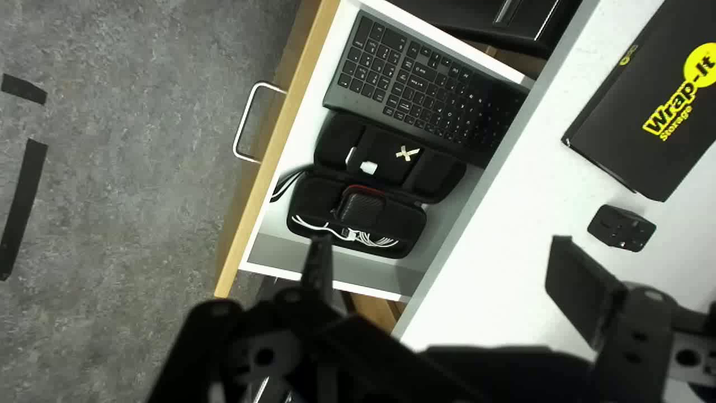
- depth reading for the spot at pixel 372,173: 25.3 in
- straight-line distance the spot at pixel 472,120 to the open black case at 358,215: 9.1 in
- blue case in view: no
